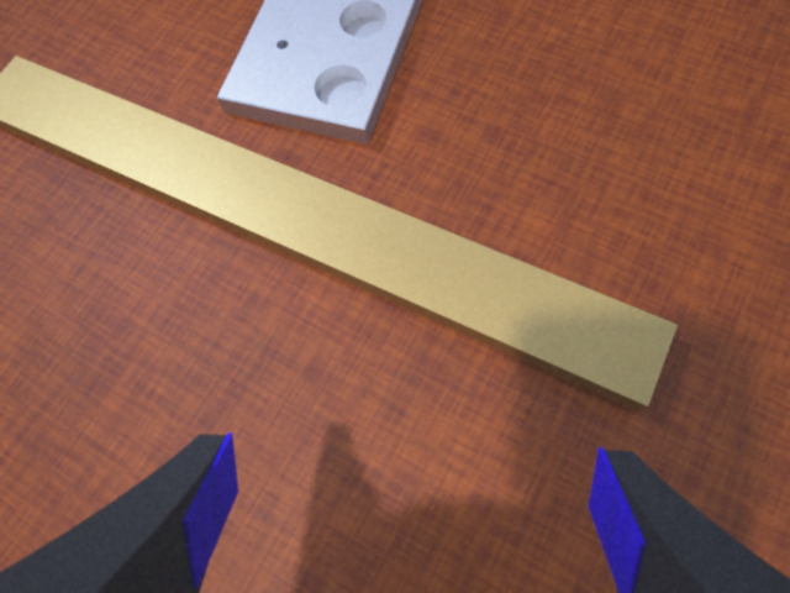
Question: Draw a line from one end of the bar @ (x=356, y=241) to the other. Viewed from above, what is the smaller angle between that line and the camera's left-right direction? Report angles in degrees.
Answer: 27 deg

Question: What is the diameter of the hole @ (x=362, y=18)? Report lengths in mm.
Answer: 18 millimeters

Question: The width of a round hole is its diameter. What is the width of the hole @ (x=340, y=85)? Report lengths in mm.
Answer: 19 millimeters

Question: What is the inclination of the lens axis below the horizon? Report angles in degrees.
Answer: 69 deg

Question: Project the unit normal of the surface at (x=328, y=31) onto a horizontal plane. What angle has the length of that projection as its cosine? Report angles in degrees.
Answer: 90 deg

